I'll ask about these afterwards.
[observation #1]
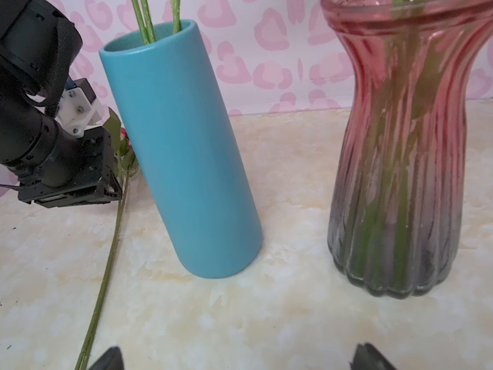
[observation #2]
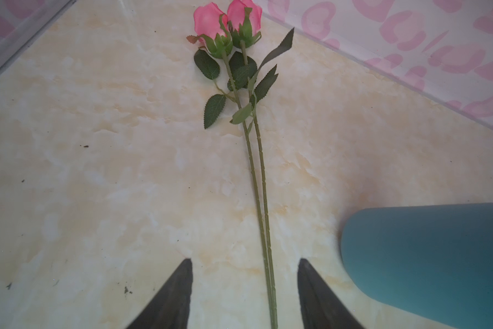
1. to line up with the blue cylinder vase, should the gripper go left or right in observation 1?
left
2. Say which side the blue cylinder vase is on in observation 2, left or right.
right
